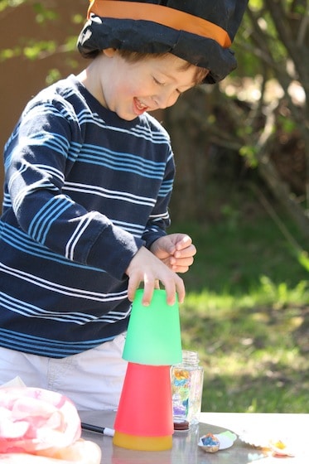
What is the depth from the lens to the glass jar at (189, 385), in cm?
195.9
